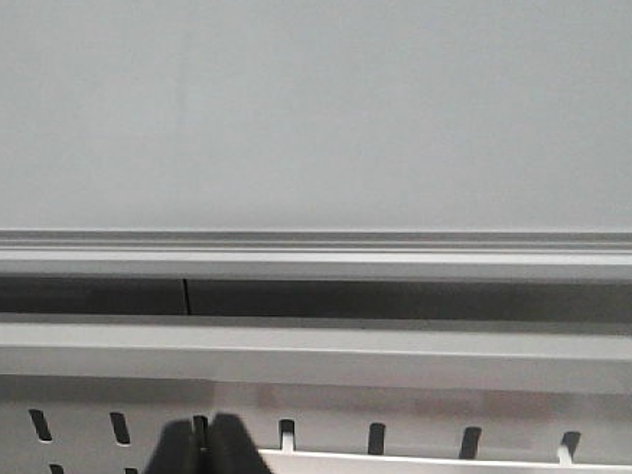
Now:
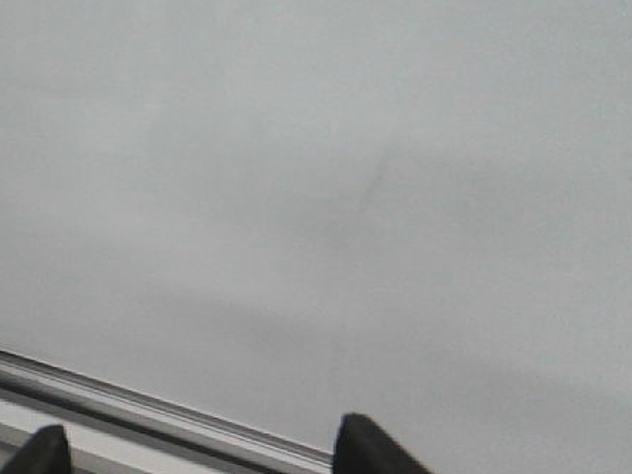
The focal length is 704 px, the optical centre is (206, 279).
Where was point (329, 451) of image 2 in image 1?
[142, 229]
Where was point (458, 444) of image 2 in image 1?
[265, 156]
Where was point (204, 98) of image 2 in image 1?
out of view
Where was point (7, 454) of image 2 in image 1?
out of view
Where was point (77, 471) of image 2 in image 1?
out of view
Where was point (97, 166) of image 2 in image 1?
out of view
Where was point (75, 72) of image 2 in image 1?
out of view
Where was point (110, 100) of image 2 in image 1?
out of view
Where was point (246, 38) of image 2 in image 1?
out of view
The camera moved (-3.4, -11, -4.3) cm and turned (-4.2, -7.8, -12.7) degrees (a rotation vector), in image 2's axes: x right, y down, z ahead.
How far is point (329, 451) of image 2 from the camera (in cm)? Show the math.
Match in image 1: (142, 229)
Lens distortion: small
Corrected for the turn = (142, 229) rotated by (4.2, 7.8, 12.7) degrees = (256, 175)
Parallax in y = 175 - 451 = -276 px
Pixels from centre = 175 - 279 = -104 px
Depth = (focal length · move down - pixels from centre · move ahead) / parallax = (704 · (-11) - (-104) · (-4.3)) / (-276) = (-7744 - 447.2) / (-276) = -8191.2 / (-276) = 29.7 cm
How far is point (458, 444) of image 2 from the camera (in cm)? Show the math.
Match in image 1: (265, 156)
Lens distortion: small
Corrected for the turn = (265, 156) rotated by (4.2, 7.8, 12.7) degrees = (397, 126)
Parallax in y = 126 - 444 = -318 px
Pixels from centre = 126 - 279 = -153 px
Depth = (focal length · move down - pixels from centre · move ahead) / parallax = (704 · (-11) - (-153) · (-4.3)) / (-318) = (-7744 - 657.9) / (-318) = -8401.9 / (-318) = 26.4 cm
